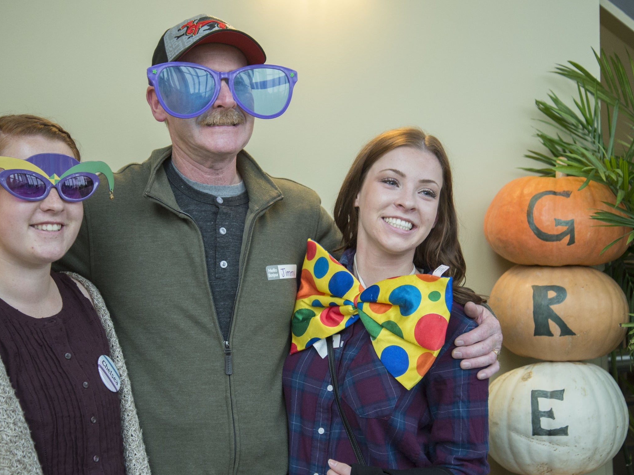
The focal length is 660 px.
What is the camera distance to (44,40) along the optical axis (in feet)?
8.33

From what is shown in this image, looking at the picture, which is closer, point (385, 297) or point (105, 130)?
point (385, 297)

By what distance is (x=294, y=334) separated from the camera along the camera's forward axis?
70.9 inches

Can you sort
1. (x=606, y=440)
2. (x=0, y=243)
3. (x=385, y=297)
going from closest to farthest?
1. (x=0, y=243)
2. (x=385, y=297)
3. (x=606, y=440)

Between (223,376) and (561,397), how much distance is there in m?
1.47

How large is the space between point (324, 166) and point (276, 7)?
27.4 inches

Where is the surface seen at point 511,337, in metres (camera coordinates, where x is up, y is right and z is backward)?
(-0.40, 0.78, -2.65)

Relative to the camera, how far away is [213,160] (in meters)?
1.79

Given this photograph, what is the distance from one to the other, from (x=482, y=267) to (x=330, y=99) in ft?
3.35

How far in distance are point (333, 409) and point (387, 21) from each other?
190 centimetres

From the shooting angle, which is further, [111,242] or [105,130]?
[105,130]

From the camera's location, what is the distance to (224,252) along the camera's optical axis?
175cm

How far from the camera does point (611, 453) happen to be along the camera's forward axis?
2.59 meters

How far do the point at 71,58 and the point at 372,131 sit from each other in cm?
128

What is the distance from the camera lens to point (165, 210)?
1.75 meters

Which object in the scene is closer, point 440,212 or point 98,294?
point 98,294

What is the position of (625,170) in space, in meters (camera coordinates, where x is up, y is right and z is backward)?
(0.25, 1.14, -2.47)

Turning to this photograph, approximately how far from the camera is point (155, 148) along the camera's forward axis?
8.85 ft

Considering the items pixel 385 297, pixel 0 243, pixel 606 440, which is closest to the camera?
pixel 0 243

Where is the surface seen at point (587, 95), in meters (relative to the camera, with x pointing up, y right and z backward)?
(0.62, 1.18, -2.91)

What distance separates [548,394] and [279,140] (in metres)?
1.48

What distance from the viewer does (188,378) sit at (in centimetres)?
163

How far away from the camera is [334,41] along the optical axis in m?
2.86
